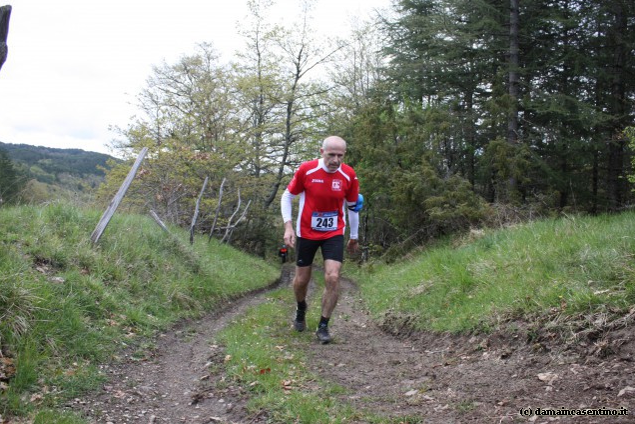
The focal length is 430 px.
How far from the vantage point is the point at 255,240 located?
95.6ft

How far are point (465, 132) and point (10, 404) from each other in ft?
55.7

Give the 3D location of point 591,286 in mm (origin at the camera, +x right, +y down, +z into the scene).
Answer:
(2712, 736, 4260)

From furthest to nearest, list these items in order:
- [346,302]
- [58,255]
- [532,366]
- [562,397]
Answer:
[346,302] → [58,255] → [532,366] → [562,397]

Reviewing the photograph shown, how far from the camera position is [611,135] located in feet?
52.0

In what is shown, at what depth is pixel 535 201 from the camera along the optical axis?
482 inches

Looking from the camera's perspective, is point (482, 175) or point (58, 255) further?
point (482, 175)

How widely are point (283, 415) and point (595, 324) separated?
275cm

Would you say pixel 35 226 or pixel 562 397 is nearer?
pixel 562 397

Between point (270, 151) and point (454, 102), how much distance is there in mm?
13977

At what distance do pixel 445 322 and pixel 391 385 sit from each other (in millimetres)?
1998

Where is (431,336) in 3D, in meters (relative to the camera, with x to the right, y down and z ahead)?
(1.51, 1.64, 5.69)

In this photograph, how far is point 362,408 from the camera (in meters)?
3.36

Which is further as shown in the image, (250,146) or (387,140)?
(250,146)

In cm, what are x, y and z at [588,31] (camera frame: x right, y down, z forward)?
(1117, -743, 1774)

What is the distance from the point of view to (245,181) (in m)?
22.8

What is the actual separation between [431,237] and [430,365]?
29.5ft

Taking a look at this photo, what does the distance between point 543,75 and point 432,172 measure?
1023cm

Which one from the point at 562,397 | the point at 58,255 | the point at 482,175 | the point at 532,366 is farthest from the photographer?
the point at 482,175

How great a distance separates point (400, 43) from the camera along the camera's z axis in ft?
72.7

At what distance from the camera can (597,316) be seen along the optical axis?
3.78 m

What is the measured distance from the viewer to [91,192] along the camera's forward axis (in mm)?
9605

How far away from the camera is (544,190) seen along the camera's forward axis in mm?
17276
